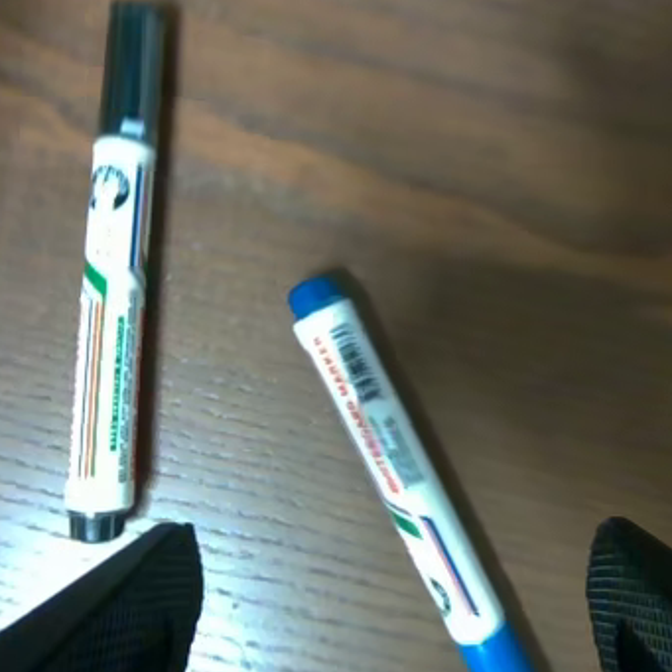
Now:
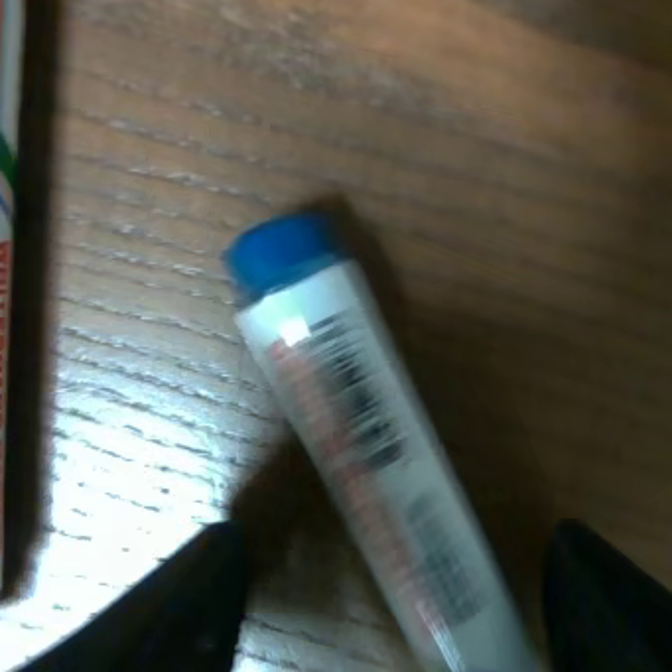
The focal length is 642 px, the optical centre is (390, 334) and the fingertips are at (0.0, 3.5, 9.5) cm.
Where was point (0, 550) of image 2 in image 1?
[134, 480]
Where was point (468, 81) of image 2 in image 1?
[379, 216]
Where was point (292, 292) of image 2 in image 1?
[321, 313]
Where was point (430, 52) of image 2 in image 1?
[358, 202]
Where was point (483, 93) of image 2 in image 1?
[387, 221]
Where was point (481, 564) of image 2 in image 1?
[421, 458]
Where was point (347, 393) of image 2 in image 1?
[352, 361]
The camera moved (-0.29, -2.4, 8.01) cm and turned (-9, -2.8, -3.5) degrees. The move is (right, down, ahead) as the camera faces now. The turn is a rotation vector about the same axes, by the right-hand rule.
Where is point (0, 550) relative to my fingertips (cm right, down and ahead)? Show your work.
Match in image 1: (134, 480)
Lens distortion: small
Corrected for the turn = (134, 480) rotated by (9, 2.8, 3.5) degrees = (170, 361)
Disparity in y = 361 − 550 = -189 px
Pixels from centre = 361 − 334 = 27 px
Depth = (focal length × move down − pixels from centre × move ahead) ÷ disparity = (642 × (-2.4) − 27 × 8.01) ÷ (-189) = (-1540.8 − 216.27) ÷ (-189) = -1757.07 ÷ (-189) = 9.3 cm
Right of the camera = (x − centre x) × depth ÷ focal length = (0 − 390) × 9.3 ÷ 642 = -5.6 cm
Down from the camera = (y − centre y) × depth ÷ focal length = (550 − 334) × 9.3 ÷ 642 = 3.1 cm
Offset = (right, down, depth) − fingertips = (-5.6, 3.1, 9.3) − (0.0, 3.5, 9.5) = (-5.6, -0.4, -0.2) cm
Is that point where the fingertips would close? no
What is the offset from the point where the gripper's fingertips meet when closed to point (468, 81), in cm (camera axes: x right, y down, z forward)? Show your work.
Match in image 1: (379, 216)
Lens distortion: small
Corrected for the turn = (379, 216) rotated by (9, 2.8, 3.5) degrees = (421, 108)
Disparity in x = 421 − 468 = -47 px
Pixels from centre = 421 − 390 = 31 px
Depth = (focal length × move right − pixels from centre × move ahead) ÷ disparity = (642 × (-0.29) − 31 × 8.01) ÷ (-47) = (-186.18 − 248.31) ÷ (-47) = -434.49 ÷ (-47) = 9.2 cm
Right of the camera = (x − centre x) × depth ÷ focal length = (468 − 390) × 9.2 ÷ 642 = 1.1 cm
Down from the camera = (y − centre y) × depth ÷ focal length = (81 − 334) × 9.2 ÷ 642 = -3.6 cm
Offset = (right, down, depth) − fingertips = (1.1, -3.6, 9.2) − (0.0, 3.5, 9.5) = (1.1, -7.1, -0.3) cm
Is that point where the fingertips would close? no
